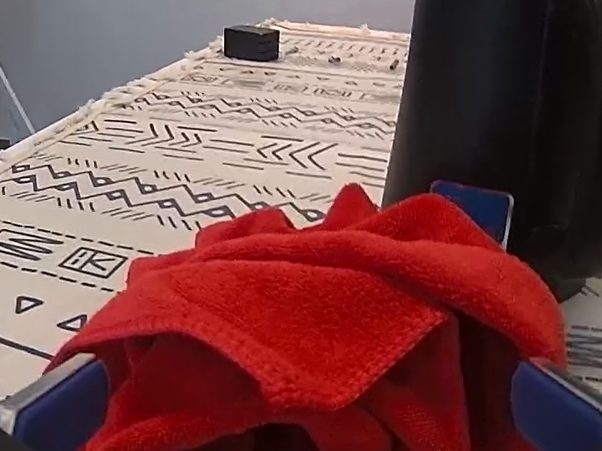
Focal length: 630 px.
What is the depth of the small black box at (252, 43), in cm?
82.9
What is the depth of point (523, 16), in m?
0.249
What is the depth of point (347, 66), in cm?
78.6
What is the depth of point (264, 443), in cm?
20.0
